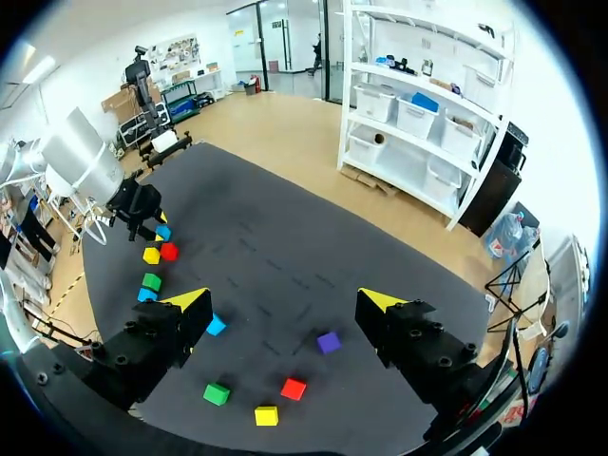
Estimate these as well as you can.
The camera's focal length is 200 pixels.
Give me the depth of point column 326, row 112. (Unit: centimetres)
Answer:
261.8 centimetres.
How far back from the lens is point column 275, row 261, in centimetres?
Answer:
It's 40.3 centimetres away.
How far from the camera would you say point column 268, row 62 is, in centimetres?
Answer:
Depth: 296.3 centimetres.
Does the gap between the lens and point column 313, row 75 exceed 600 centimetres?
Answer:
No.
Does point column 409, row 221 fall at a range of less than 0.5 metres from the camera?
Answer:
No.
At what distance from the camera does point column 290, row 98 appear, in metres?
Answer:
About 3.103 metres from the camera.
